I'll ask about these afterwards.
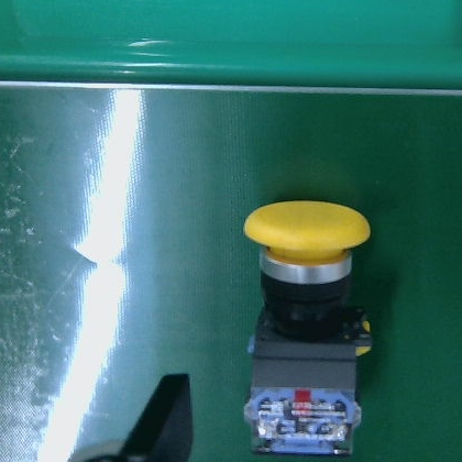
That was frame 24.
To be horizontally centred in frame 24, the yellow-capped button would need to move left.
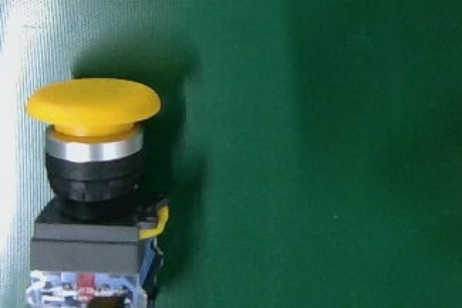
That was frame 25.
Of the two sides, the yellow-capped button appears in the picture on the left.
